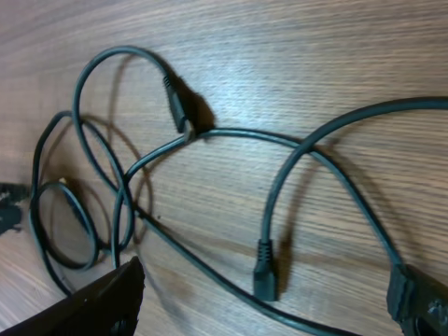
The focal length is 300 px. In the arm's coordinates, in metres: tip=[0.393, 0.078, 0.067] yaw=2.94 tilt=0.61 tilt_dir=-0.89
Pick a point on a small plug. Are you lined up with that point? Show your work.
Small plug: pixel (264, 272)
Where the gripper would land if lowered straight down: (340, 223)
Gap right in the picture ≈ -0.043 m
Gap up in the picture ≈ -0.032 m
Picture right, in the arm's axes = (cos(yaw), sin(yaw)) = (cos(2.94), sin(2.94)) = (-0.980, 0.200)
Picture up, in the arm's axes = (-sin(yaw), cos(yaw)) = (-0.200, -0.980)
Move = gap right * picture right + gap up * picture up = -0.043 * (-0.980, 0.200) + (-0.032) * (-0.200, -0.980) = (0.049, 0.023) m
Target = tip + move = (0.393, 0.078) + (0.049, 0.023) = (0.442, 0.101) m
Distance to move = sqrt(0.049^2 + 0.023^2) = 0.054 m
Lined up (within 0.02 m)? 0.054 >= 0.02, so no
